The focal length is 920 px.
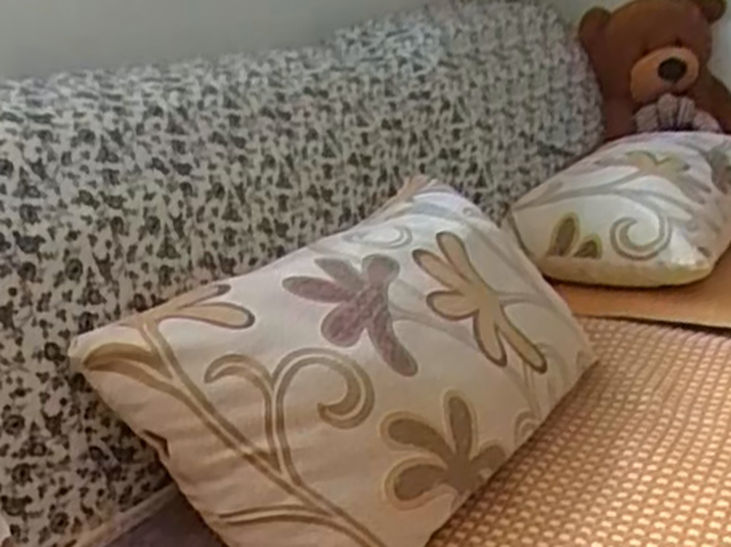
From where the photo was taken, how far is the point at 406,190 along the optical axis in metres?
1.290

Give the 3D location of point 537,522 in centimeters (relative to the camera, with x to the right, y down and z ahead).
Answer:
(16.9, 24.3, 88.1)

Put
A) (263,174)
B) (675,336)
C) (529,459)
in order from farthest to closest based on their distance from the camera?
(675,336) > (263,174) > (529,459)

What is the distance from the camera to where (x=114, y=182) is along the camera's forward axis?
93.6 cm

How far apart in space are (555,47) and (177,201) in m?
1.325

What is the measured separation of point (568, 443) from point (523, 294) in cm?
21.4

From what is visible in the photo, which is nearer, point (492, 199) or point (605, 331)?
point (605, 331)

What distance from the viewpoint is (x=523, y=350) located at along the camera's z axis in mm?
1039

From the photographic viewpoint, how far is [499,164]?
5.337 ft

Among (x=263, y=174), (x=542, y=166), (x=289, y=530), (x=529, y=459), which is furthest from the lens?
(x=542, y=166)

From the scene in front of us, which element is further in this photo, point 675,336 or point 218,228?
point 675,336

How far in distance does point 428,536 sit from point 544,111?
4.063 ft

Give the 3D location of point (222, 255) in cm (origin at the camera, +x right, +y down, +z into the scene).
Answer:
(-15.8, -1.7, 102.2)

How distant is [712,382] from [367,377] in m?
0.536

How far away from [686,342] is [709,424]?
26.6 cm

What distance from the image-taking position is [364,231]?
1106 millimetres

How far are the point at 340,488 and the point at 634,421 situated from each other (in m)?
0.442

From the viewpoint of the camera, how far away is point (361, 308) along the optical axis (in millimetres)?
936

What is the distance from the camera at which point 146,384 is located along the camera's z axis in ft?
2.580

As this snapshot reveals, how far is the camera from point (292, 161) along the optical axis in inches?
47.48

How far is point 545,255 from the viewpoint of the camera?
4.993 feet

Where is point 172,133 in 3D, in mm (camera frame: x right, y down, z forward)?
(-215, -152, 1046)

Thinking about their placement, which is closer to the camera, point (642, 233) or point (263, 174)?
point (263, 174)
